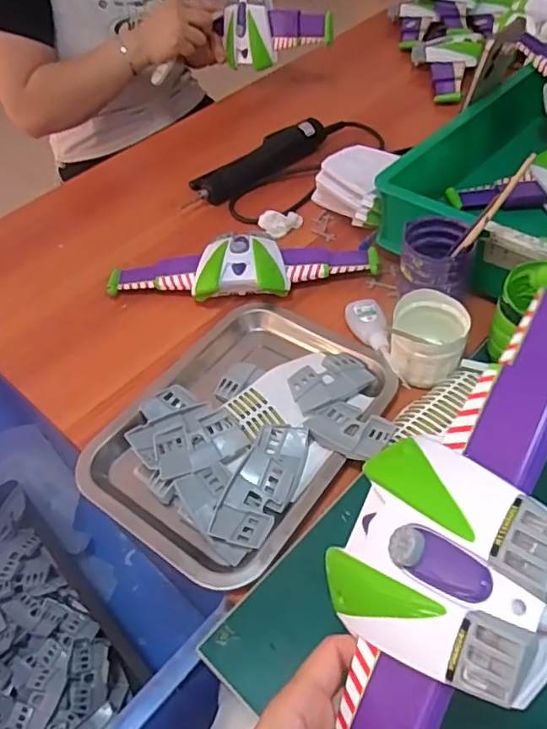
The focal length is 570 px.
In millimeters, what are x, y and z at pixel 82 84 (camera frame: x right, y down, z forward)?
(-299, -437, 897)

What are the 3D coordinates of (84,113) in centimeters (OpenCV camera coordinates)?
(-30.6, -40.7, 93.2)

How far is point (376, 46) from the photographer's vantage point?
3.281ft

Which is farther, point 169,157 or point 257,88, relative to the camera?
point 257,88

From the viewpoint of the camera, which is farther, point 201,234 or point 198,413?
point 201,234

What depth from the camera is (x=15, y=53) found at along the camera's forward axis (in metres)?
0.854

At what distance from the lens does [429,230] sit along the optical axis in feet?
1.716

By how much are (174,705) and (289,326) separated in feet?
1.107

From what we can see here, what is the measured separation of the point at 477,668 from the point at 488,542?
43 mm

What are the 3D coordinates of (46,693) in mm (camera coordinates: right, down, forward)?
(-266, 386, 673)

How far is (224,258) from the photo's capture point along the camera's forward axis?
0.592 m

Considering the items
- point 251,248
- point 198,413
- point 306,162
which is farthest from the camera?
point 306,162

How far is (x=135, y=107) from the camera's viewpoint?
3.305 feet

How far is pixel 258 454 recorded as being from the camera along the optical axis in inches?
18.17

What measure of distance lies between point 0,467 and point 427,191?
2.342 ft

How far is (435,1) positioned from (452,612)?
3.495 feet

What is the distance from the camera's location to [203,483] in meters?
0.450

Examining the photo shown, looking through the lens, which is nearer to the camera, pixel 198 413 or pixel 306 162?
pixel 198 413

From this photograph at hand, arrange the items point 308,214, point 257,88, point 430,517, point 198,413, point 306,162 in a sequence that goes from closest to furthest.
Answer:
point 430,517
point 198,413
point 308,214
point 306,162
point 257,88

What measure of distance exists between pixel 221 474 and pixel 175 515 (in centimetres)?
5.1

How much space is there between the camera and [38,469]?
2.840 feet

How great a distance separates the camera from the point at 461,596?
215 millimetres

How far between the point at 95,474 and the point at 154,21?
71.3 centimetres
